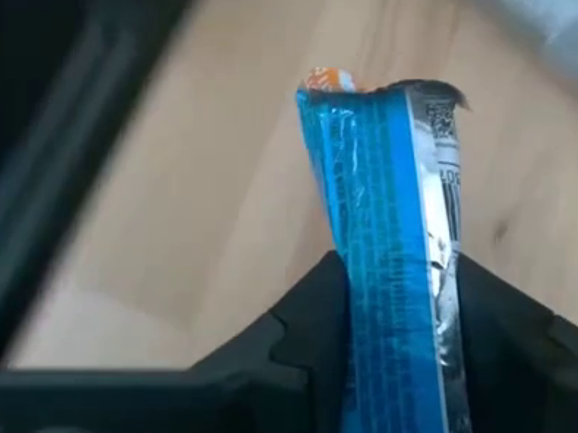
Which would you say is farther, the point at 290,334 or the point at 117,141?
the point at 117,141

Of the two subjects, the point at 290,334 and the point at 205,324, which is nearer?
the point at 290,334

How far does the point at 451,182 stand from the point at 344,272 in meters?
0.027

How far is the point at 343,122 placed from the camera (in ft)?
0.307

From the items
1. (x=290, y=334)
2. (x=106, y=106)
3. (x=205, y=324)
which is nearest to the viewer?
(x=290, y=334)

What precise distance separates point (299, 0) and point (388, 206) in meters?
0.101

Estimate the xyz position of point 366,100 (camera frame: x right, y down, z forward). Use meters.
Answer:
(0.016, -0.023, 0.092)

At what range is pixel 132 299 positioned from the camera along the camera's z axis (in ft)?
0.453

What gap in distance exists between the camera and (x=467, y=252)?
122mm

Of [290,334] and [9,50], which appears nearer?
[290,334]

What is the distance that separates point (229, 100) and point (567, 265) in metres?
0.110

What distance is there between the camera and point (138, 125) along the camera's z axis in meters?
0.156

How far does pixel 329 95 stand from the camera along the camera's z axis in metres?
0.099

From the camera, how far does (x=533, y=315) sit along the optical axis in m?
0.071

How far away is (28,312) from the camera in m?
0.144

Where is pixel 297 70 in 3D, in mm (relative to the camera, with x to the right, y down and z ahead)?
(3, -46, 150)

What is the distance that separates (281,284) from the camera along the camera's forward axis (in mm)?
130

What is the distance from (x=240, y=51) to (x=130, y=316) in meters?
0.088

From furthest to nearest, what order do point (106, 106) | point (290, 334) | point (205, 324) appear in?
point (106, 106)
point (205, 324)
point (290, 334)

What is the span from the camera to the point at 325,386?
6.7 cm

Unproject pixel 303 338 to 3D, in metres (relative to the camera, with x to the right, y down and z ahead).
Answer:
(0.002, 0.017, 0.067)

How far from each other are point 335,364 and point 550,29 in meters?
0.113
